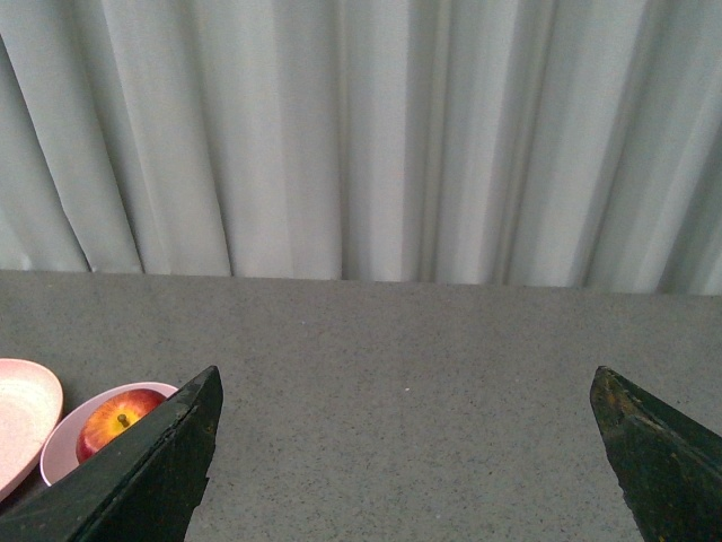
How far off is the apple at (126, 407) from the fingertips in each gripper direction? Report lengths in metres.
0.20 m to the left, 0.21 m down, 0.19 m forward
